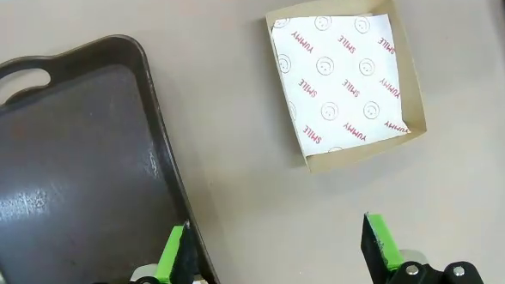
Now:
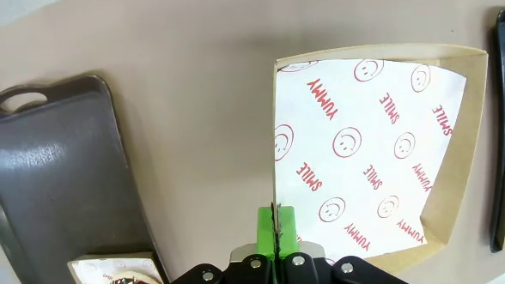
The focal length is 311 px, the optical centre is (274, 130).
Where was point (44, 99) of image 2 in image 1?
[45, 81]
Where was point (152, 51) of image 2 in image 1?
[193, 9]
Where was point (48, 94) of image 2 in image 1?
[53, 72]
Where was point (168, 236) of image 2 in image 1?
[222, 250]
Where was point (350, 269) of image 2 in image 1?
on the gripper
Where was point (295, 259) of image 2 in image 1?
on the gripper
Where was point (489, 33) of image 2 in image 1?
out of view
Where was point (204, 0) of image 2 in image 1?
out of view
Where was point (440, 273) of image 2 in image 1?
out of view
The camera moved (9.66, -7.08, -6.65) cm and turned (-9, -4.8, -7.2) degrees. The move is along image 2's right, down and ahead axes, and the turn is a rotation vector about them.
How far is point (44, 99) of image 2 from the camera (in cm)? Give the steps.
Match in image 1: (45, 81)
Lens distortion: too large to triangulate
Depth by eye ≈ 30.6 cm
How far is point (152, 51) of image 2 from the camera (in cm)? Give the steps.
Match in image 1: (193, 9)
Lens distortion: too large to triangulate
Depth by eye ≈ 31.3 cm
